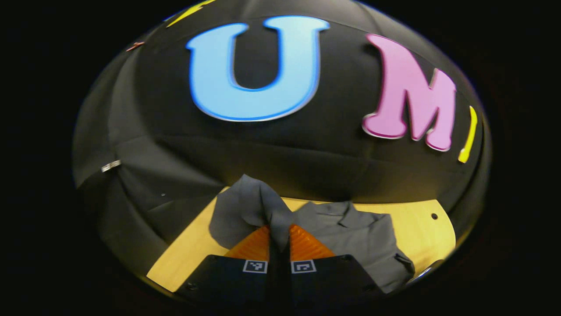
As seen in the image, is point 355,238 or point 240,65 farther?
point 355,238

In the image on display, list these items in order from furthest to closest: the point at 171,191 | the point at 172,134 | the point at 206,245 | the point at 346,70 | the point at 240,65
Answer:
the point at 171,191
the point at 172,134
the point at 206,245
the point at 240,65
the point at 346,70

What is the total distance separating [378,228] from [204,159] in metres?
0.627

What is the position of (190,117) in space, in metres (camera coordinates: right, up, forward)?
(-0.246, 0.134, 0.309)

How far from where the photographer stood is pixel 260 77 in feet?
0.748

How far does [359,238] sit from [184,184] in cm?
67.1

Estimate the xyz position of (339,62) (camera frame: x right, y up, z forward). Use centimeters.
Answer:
(11.0, 20.6, 18.2)

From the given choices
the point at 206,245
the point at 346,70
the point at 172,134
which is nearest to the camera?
the point at 346,70

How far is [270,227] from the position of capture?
0.130 meters

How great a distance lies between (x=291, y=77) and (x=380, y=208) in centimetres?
56.5

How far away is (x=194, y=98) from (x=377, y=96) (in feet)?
1.359

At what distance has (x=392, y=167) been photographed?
0.286 m

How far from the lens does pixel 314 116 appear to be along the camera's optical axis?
0.259 meters

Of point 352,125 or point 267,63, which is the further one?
point 352,125

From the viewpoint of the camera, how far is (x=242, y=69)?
22.1 centimetres

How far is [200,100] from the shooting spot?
27.1 centimetres

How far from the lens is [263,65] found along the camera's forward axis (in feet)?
0.693

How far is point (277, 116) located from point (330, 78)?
5.46 inches

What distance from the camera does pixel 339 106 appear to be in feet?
0.773

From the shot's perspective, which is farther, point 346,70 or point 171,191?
point 171,191

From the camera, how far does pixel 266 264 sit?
0.205 feet

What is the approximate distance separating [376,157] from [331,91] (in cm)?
20.4

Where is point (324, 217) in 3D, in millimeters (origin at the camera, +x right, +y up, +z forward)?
(140, -204, 395)
